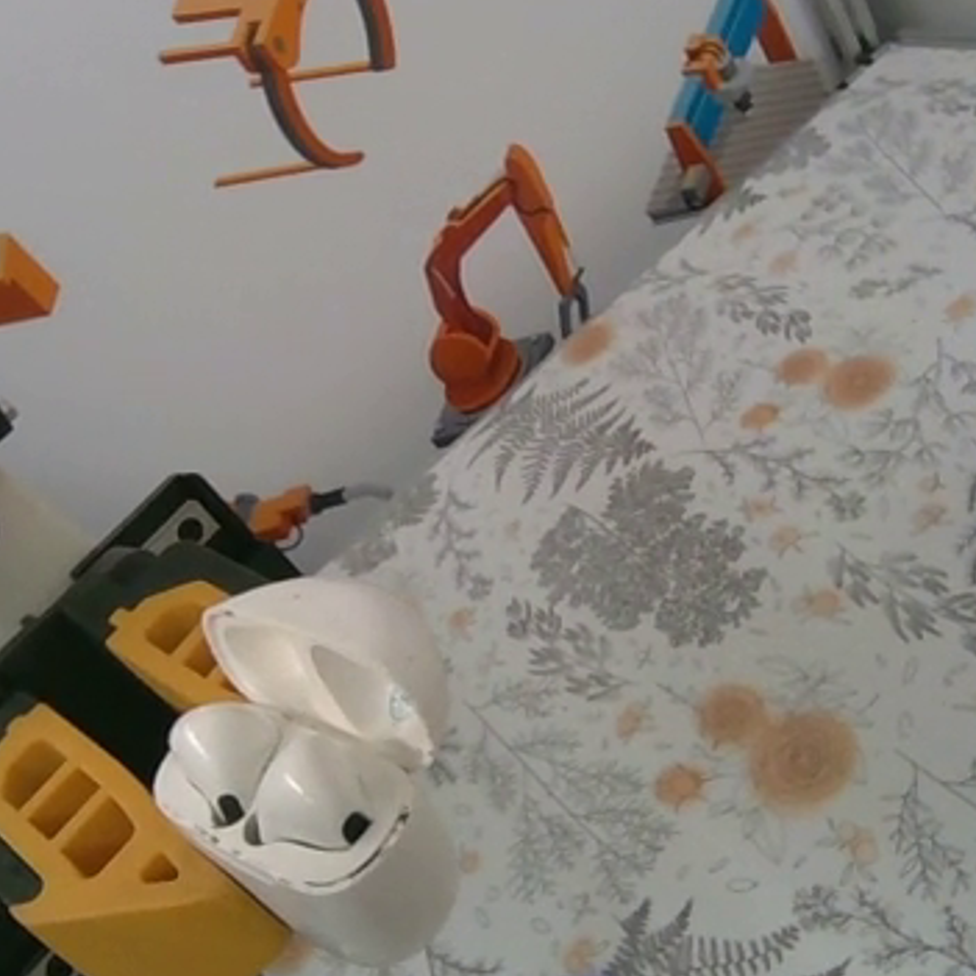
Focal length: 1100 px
Expressed in the hand's own frame, the displacement to the case at x=387, y=885 is 1.4cm to the left, 5.7cm down and 3.9cm forward.
With respect to the gripper tips, the lateral displacement of the earbuds at x=279, y=791 is 2.8cm to the left.
Measured along the approach axis, the fingertips are short of the earbuds at x=279, y=791 by 4.1cm.
